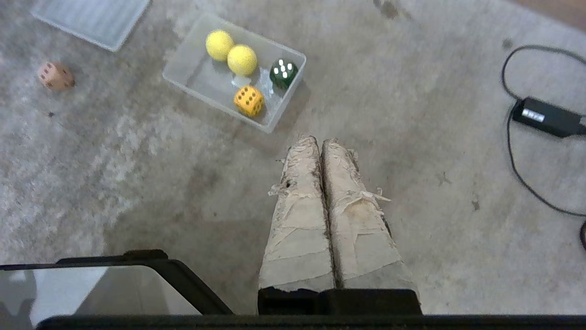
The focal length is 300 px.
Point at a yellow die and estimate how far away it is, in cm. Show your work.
Position in the image: (249, 101)
Edge pixels: (238, 89), (260, 112)
Span in the image = sqrt((260 - 238)**2 + (112 - 89)**2) = 32 px
True span ~ 6.7 cm
Distance from the camera = focal length * true span / span in the image = 300 * 6.7 / 32 = 62.8 cm
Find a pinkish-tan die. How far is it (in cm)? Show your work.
Position in the image: (55, 76)
Edge pixels: (56, 62), (56, 90)
Span in the image = 90 - 62 = 28 px
True span ~ 6.6 cm
Distance from the camera = focal length * true span / span in the image = 300 * 6.6 / 28 = 70.7 cm
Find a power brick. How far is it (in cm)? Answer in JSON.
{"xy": [545, 116], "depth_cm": 62.0}
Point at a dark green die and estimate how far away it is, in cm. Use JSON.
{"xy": [283, 72], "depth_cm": 64.0}
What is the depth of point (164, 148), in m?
0.68
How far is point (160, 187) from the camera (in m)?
0.66
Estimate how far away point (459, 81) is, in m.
0.67
